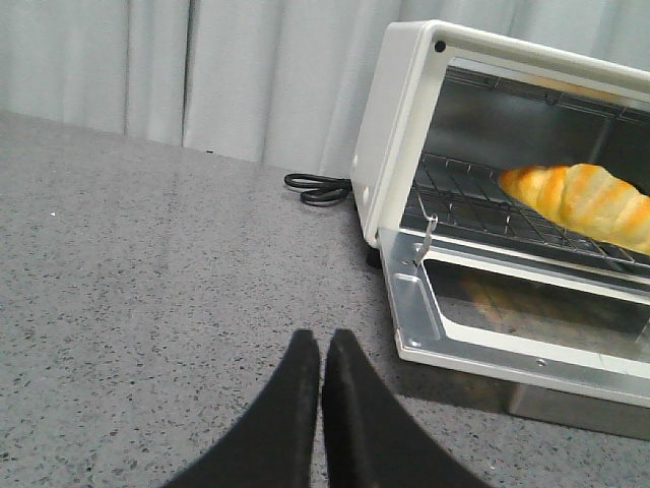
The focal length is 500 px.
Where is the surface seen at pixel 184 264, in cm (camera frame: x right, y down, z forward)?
(-10.5, 3.1, 37.3)

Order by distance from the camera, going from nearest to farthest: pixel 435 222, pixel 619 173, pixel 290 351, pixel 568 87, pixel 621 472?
pixel 290 351 < pixel 621 472 < pixel 435 222 < pixel 568 87 < pixel 619 173

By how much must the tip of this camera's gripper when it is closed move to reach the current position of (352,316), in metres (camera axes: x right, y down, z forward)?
(0.020, 0.033, 0.240)

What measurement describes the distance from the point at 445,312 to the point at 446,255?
45 millimetres

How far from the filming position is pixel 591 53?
64.1 centimetres

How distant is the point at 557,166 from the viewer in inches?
16.45

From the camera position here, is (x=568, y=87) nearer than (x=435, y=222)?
No

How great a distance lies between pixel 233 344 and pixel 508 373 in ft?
0.512

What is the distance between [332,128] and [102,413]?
1.598 feet

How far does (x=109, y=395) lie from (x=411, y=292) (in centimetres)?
18.7

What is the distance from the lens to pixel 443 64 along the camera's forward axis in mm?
367

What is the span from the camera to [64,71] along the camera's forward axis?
618 mm

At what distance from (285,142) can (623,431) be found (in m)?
0.492

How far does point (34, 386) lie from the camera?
23.6 cm

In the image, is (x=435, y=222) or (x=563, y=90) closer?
(x=435, y=222)

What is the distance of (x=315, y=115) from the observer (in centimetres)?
65.6

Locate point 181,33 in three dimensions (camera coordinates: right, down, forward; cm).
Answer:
(-17.3, -22.8, 60.3)

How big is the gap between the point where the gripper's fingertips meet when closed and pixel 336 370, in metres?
0.026

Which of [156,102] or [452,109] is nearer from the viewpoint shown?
[452,109]

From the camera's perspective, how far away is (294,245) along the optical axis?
0.448 meters

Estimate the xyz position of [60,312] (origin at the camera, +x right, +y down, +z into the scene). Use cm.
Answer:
(-15.3, 5.1, 29.1)

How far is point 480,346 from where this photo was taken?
28.9cm

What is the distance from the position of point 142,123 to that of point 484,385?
20.60 inches

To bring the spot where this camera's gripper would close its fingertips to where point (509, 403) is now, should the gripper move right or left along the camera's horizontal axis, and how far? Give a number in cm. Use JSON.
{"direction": "right", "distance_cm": 10.6}

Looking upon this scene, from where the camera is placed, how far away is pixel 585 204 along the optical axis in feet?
1.273

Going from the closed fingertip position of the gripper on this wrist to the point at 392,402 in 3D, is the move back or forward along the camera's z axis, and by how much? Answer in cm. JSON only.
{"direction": "back", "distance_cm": 3.5}

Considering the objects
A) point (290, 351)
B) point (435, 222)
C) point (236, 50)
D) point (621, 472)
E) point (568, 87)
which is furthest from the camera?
point (236, 50)
